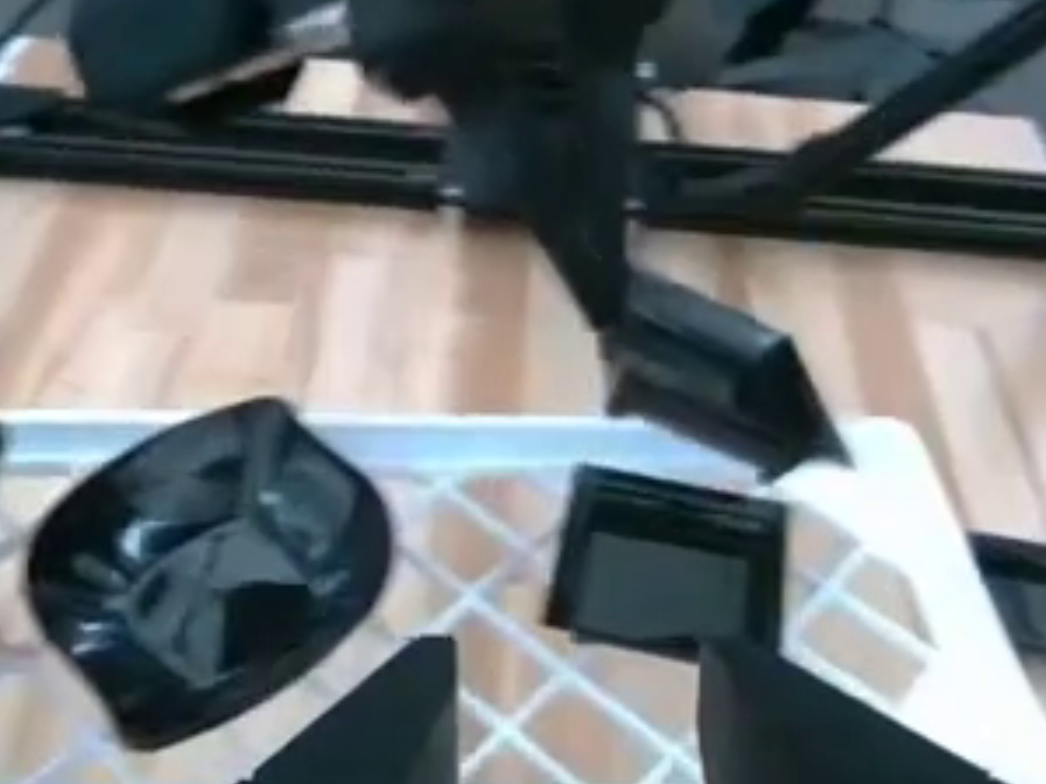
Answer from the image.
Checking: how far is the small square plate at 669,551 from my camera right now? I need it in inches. 12.6 inches
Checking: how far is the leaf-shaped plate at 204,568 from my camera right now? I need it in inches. 11.1 inches
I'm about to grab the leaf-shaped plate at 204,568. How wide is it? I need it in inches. 3.5 inches
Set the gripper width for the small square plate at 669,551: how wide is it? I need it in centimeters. 6.2 centimeters
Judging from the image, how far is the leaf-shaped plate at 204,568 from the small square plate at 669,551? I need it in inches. 5.0 inches
